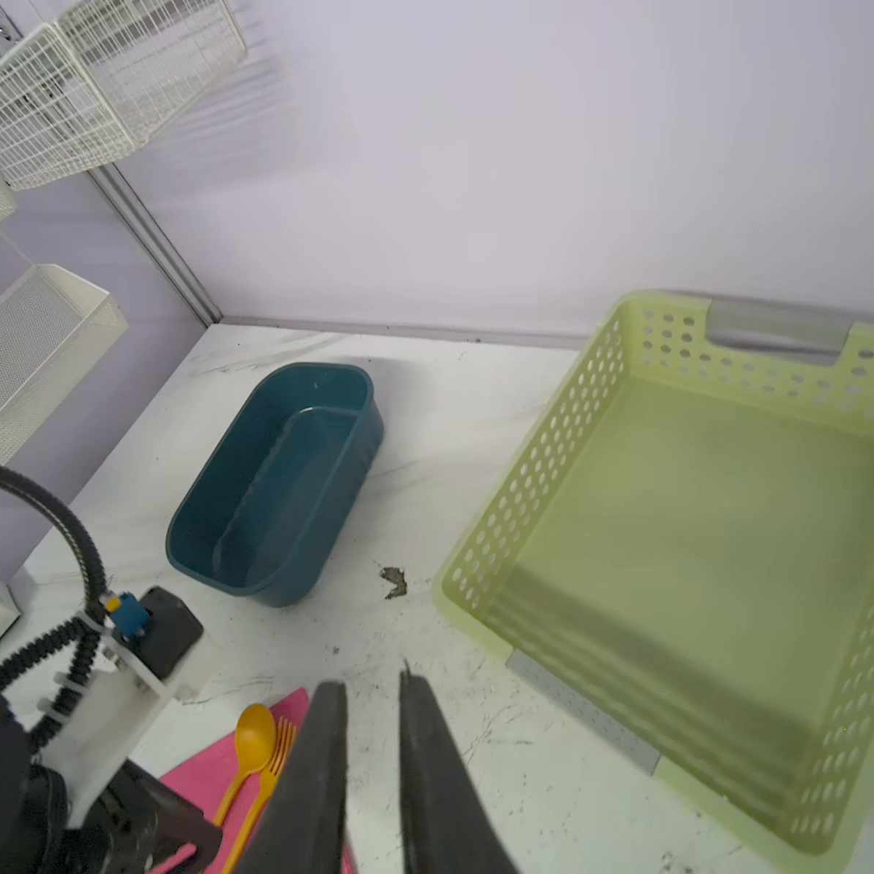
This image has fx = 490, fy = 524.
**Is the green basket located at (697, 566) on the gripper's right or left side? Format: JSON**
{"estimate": "right"}

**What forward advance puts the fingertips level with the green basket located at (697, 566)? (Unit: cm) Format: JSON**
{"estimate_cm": 20.0}

